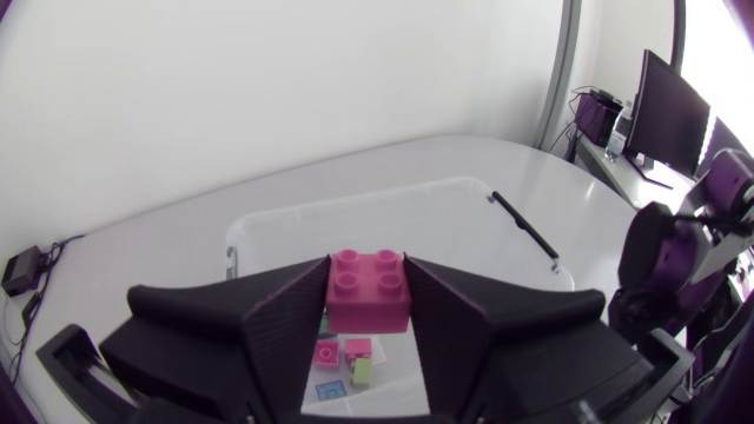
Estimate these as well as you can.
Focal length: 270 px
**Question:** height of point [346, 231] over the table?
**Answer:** Its height is 14.1 cm.

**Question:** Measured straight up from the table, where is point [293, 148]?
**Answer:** It's 4.9 cm up.

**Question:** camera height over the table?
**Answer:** It's 34.2 cm up.

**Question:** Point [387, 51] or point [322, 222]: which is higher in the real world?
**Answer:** Point [387, 51] is higher.

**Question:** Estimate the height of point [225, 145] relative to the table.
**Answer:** Its height is 10.0 cm.

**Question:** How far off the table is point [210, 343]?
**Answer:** Its height is 29.8 cm.

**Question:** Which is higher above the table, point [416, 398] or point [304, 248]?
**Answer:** It's point [304, 248].

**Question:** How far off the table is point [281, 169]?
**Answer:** It's 0.0 cm up.

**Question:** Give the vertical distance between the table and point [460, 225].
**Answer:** Its height is 12.1 cm.

